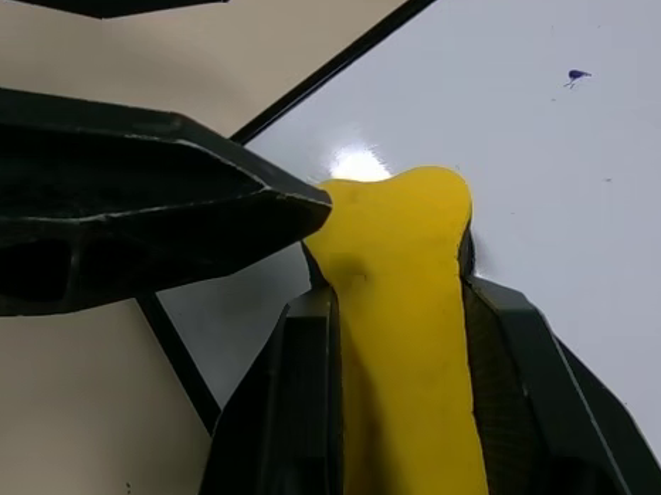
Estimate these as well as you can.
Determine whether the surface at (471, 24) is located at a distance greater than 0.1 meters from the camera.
Yes.

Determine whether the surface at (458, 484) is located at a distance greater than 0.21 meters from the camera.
No.

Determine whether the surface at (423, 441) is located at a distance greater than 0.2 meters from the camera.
No.

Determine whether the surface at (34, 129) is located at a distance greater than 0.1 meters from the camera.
No.

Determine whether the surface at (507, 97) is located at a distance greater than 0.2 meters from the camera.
No.

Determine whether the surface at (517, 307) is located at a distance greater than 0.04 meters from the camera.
Yes.

